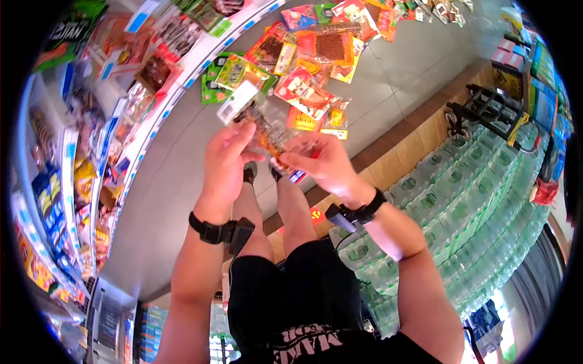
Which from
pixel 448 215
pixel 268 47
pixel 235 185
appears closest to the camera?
pixel 235 185

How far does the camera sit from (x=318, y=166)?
28.6cm

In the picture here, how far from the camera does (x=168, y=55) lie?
485 millimetres

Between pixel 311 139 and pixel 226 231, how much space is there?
20.7 cm

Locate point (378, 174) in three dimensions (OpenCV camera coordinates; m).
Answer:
(0.502, -0.022, 1.058)

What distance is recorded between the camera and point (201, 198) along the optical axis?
0.868 ft

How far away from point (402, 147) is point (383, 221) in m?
0.865

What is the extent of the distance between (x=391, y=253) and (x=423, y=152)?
3.373 ft

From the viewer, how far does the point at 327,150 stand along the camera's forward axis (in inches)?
11.34

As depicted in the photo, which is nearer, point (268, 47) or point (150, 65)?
point (150, 65)

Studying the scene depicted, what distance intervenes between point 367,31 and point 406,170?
89.7cm

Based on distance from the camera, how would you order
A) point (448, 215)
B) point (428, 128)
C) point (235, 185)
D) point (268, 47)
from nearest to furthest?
point (235, 185)
point (268, 47)
point (448, 215)
point (428, 128)

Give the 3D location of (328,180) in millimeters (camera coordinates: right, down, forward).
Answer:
(51, 3, 287)

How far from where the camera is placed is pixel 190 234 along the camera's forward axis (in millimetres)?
265

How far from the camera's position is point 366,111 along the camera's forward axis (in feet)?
3.170

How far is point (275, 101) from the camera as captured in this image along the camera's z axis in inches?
60.05

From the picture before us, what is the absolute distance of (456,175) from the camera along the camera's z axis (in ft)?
2.780

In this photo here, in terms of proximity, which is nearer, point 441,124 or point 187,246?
point 187,246

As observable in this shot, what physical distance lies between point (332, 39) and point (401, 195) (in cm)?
97.5

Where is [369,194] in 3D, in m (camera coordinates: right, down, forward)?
(0.127, 0.028, 0.302)

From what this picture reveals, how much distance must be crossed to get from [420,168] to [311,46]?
1.009 metres

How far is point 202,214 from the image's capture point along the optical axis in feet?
0.873

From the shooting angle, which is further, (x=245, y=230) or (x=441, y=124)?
(x=441, y=124)
